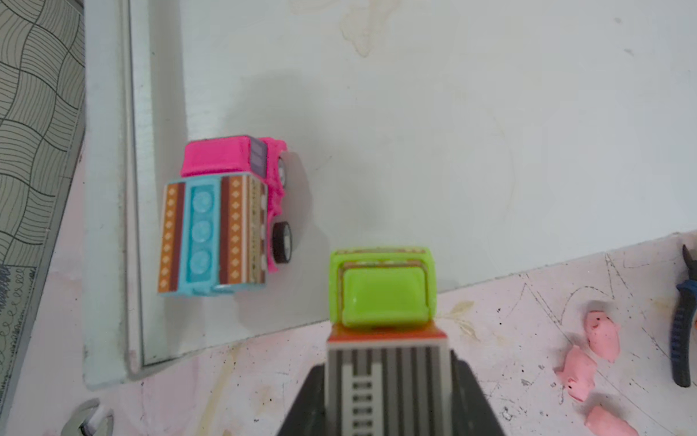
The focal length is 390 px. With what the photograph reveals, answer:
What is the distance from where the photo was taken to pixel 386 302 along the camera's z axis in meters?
0.093

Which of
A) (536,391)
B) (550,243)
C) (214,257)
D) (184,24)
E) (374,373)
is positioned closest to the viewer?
(374,373)

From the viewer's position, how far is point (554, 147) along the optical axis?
13.7cm

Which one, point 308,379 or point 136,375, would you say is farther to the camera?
point 136,375

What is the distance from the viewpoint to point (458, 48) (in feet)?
0.478

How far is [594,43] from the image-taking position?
5.60 inches

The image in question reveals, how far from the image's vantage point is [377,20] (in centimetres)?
14.9

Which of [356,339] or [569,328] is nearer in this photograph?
[356,339]

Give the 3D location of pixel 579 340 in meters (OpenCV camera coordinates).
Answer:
(0.268, 0.131, 0.441)

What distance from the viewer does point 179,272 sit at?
106 mm

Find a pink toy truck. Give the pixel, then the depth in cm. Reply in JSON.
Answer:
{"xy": [225, 214], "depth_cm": 10.8}

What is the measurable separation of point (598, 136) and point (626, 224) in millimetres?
32

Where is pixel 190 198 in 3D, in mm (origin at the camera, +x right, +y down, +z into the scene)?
(-42, -6, 109)

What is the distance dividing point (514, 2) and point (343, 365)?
0.146 metres

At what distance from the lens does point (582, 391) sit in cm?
40.9

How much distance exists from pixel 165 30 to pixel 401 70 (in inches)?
3.73

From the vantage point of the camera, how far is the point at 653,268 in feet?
1.459

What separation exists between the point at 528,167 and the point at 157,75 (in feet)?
0.475
